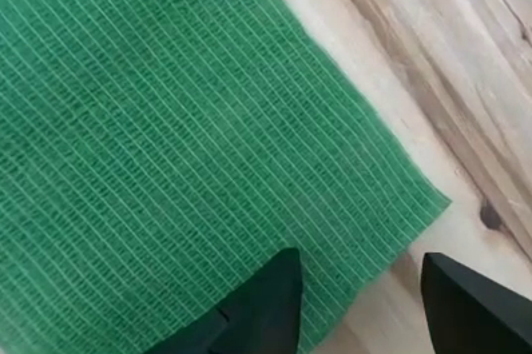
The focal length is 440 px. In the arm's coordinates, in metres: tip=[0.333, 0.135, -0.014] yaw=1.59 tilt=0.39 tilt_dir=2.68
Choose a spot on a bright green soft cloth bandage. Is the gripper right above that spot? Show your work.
Bright green soft cloth bandage: pixel (146, 143)
Spot straight below the gripper: (362, 275)
Offset right in the picture ≈ -0.052 m
Offset up in the picture ≈ 0.033 m
Picture right, in the arm's axes = (cos(yaw), sin(yaw)) = (cos(1.59), sin(1.59)) = (-0.019, 1.000)
Picture up, in the arm's axes = (-sin(yaw), cos(yaw)) = (-1.000, -0.019)
Move = offset right × picture right + offset up × picture up = -0.052 × (-0.019, 1.000) + 0.033 × (-1.000, -0.019) = (-0.032, -0.053) m
Target = tip + move = (0.333, 0.135) + (-0.032, -0.053) = (0.301, 0.082) m
Distance to move = √((-0.032)² + (-0.053)²) = 0.062 m
Lined up (within 0.02 m)? 0.062 ≥ 0.02, so no
